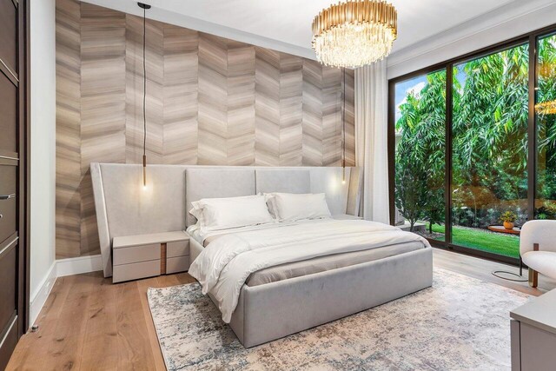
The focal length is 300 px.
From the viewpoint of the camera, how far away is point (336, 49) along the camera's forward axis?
258 cm

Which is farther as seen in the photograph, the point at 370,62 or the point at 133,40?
the point at 133,40

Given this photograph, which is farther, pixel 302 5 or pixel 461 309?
pixel 302 5

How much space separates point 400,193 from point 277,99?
247 cm

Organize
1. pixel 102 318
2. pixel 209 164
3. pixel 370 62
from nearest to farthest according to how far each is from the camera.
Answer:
pixel 102 318 < pixel 370 62 < pixel 209 164

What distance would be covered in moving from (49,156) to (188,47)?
2.03 meters

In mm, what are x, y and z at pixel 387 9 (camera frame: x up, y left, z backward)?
(1421, -883, -2393)

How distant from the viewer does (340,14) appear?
2400 mm

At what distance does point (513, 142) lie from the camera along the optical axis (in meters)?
3.42

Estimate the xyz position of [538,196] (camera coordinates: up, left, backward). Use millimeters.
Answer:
(-123, -2826, -3209)

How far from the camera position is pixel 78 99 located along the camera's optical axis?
3193mm

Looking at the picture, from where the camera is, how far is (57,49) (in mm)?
3088

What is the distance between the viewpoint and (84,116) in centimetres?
323

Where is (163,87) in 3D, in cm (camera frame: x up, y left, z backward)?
(120, 140, -362)

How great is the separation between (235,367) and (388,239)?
1.64 meters

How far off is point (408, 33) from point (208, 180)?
10.5ft

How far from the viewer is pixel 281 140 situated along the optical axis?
14.7 feet

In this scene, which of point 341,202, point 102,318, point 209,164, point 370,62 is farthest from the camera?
point 341,202

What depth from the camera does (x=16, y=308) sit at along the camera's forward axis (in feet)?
6.16

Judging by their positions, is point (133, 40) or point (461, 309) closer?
point (461, 309)

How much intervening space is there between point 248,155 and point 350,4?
7.67 feet

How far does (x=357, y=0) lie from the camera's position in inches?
93.7

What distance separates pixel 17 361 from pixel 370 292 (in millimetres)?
2371
